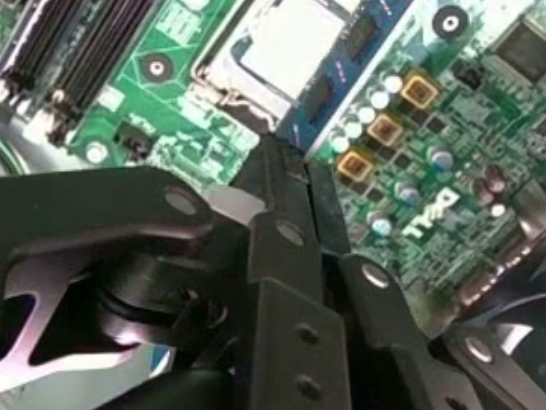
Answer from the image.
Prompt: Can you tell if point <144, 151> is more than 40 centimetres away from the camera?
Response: no

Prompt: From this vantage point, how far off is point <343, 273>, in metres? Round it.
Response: 0.13

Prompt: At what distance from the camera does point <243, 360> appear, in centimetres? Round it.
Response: 9

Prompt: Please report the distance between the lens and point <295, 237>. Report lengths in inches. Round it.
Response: 5

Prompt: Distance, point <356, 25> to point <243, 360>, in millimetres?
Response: 117

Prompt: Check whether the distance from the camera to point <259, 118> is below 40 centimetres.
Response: yes

